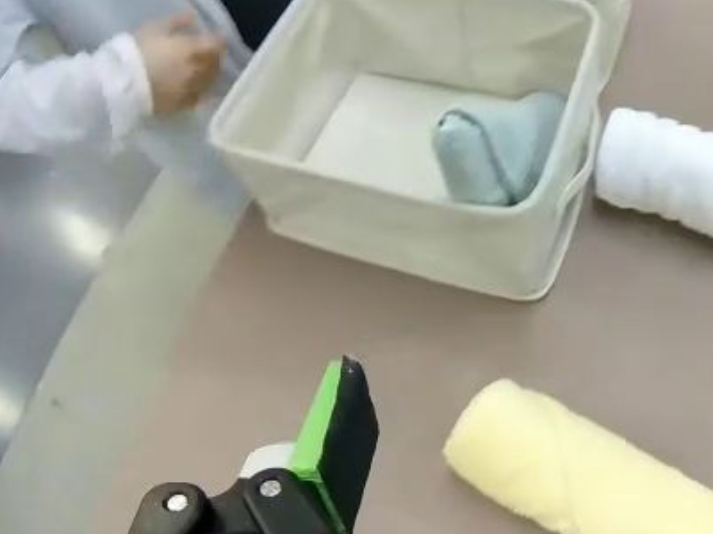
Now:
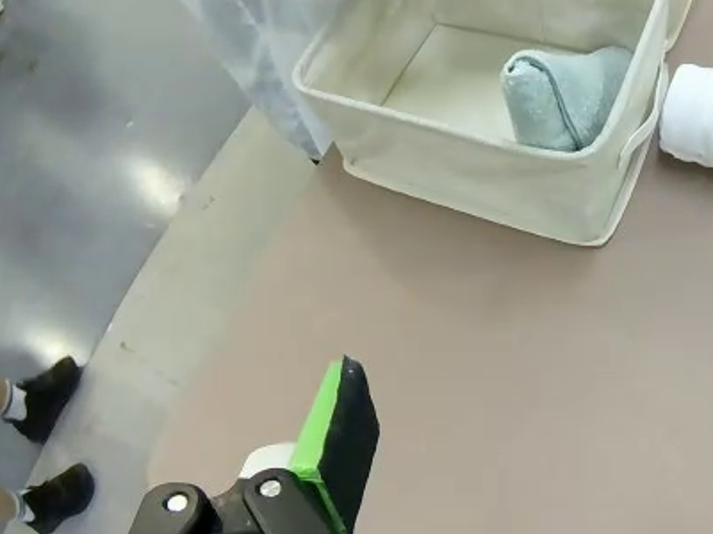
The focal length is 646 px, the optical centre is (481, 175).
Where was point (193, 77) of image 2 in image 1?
hidden
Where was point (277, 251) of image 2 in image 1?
[201, 316]
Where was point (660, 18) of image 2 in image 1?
[592, 62]
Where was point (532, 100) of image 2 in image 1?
[464, 155]
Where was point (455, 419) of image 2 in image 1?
[398, 488]
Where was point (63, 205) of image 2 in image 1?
out of view
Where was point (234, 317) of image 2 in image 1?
[160, 387]
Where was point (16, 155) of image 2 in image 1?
out of view
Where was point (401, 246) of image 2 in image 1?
[331, 308]
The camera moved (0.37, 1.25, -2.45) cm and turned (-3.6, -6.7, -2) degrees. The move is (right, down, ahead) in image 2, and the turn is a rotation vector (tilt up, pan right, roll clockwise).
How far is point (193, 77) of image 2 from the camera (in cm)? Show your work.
Same point in image 1: hidden, so can't triangulate
Depth ≈ 212.7 cm
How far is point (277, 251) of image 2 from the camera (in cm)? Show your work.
Same point in image 1: (201, 316)
Lens distortion: too large to triangulate
Depth ≈ 60.6 cm
